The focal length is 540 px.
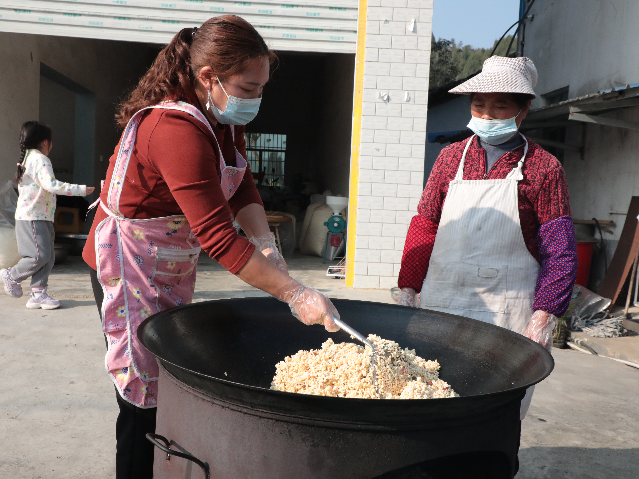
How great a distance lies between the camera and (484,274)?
2003 mm

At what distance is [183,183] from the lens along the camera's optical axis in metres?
1.34

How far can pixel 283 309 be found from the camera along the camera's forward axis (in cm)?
184

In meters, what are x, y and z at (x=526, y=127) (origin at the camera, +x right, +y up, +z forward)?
(2.89, 1.56, 7.64)

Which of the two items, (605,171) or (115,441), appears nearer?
(115,441)

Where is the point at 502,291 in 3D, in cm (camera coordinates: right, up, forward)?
(67, -19, 200)

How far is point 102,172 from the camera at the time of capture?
34.6 ft

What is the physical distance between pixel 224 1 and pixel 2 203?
3473mm

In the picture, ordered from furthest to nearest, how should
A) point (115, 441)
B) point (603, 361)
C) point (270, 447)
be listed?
point (603, 361) > point (115, 441) > point (270, 447)

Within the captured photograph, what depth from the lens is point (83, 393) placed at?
3029mm

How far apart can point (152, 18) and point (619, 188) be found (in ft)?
17.9

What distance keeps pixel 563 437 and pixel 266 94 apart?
1543cm

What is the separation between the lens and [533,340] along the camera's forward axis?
5.61ft

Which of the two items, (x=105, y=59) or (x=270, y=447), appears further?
(x=105, y=59)

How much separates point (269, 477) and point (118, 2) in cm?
581

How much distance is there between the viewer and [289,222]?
8654 millimetres

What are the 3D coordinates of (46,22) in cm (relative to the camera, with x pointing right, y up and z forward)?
(-288, 229, 565)

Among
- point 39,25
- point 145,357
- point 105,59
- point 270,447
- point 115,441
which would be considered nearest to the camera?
point 270,447

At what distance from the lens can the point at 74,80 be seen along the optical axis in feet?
28.7

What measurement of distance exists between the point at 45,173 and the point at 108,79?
6.78m

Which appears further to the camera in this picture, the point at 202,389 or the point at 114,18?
the point at 114,18

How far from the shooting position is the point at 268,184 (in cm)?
1754

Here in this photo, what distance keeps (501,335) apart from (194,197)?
96 centimetres
